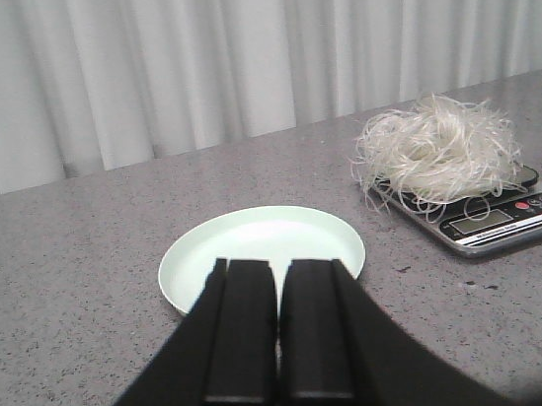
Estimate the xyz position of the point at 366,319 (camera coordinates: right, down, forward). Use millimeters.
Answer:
(17, 21, 86)

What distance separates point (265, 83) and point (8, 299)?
0.494 m

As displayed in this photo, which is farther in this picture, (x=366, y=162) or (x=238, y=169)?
(x=238, y=169)

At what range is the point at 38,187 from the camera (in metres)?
0.704

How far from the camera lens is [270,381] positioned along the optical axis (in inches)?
3.02

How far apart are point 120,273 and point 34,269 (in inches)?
3.86

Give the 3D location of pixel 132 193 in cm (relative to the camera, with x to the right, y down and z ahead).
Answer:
(-18.4, -1.3, 64.9)

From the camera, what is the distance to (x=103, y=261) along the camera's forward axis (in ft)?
1.643

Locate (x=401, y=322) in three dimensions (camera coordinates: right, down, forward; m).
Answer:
(0.099, 0.091, 0.371)

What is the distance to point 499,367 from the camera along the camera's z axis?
1.062 ft

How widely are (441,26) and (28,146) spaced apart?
2.395 ft

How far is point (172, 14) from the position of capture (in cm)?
69.3

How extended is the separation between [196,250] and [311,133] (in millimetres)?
371

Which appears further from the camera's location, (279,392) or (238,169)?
(238,169)

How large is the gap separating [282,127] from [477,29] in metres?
0.423

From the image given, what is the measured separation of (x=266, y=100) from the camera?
2.632 ft

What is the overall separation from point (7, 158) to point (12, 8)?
0.201 meters

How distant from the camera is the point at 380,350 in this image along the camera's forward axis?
77 millimetres

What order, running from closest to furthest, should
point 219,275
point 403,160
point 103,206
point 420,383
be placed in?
point 420,383 → point 219,275 → point 403,160 → point 103,206

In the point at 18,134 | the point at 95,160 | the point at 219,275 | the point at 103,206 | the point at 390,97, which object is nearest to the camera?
the point at 219,275

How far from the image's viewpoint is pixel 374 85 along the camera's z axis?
34.77 inches

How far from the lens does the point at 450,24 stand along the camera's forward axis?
0.889 meters

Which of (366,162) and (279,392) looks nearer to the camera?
(279,392)
